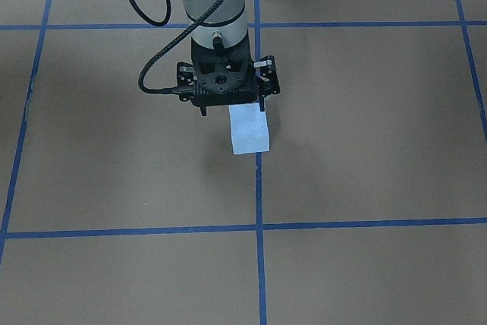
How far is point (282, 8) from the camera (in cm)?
101.4
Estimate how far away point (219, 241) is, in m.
0.82
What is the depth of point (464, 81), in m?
0.97
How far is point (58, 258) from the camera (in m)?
0.80
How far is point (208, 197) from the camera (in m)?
0.85
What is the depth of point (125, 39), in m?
0.97
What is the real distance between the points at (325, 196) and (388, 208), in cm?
10.5
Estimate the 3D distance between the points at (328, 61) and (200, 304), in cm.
48.5
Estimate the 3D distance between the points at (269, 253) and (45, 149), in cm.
41.5
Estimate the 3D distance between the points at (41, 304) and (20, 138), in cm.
28.4
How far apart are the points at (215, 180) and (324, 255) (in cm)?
21.7
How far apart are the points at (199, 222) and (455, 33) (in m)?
0.60
